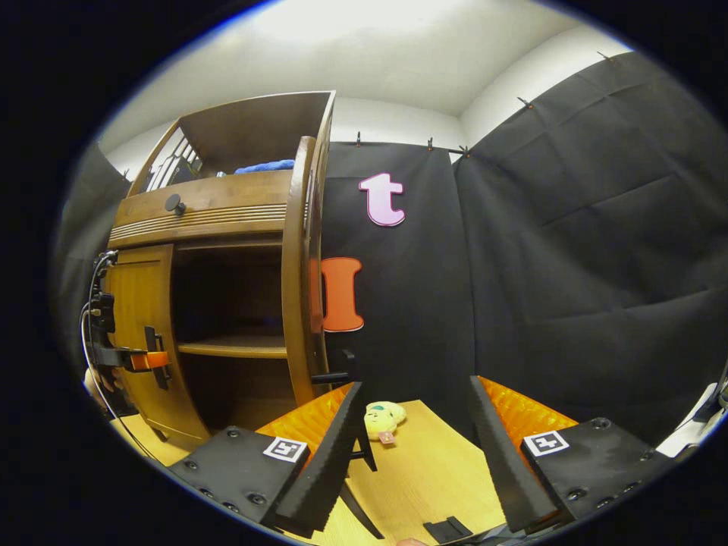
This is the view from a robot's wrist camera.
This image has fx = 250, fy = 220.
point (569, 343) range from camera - 53.2 cm
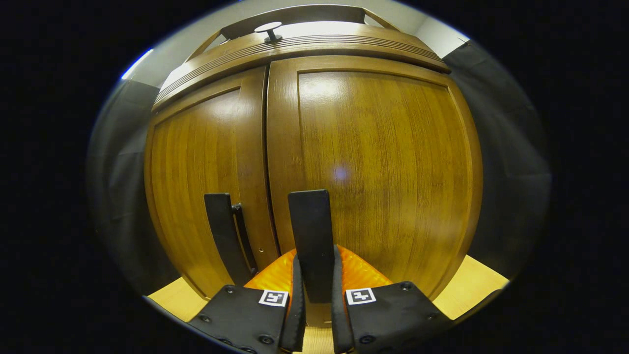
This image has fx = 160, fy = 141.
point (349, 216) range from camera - 14.1 cm
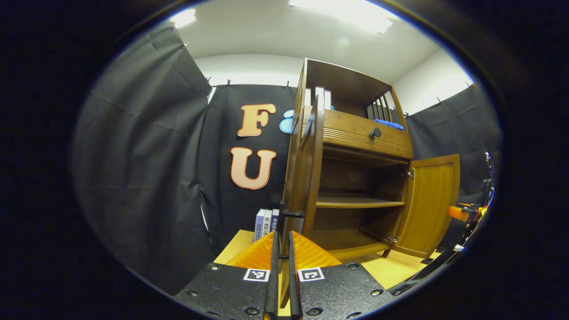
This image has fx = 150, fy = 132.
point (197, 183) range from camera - 80.7 cm
